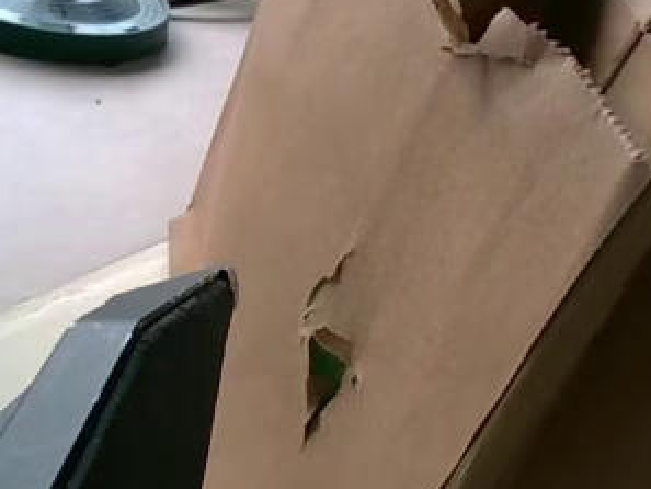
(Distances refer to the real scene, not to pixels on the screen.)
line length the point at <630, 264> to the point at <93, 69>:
0.41 m
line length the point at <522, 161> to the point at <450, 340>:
0.03 m
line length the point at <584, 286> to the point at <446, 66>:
0.06 m
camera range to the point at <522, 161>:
0.11 m
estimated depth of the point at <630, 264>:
0.10 m
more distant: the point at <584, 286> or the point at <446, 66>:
the point at <446, 66>
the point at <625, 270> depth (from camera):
0.10 m
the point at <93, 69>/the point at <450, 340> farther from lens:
the point at <93, 69>
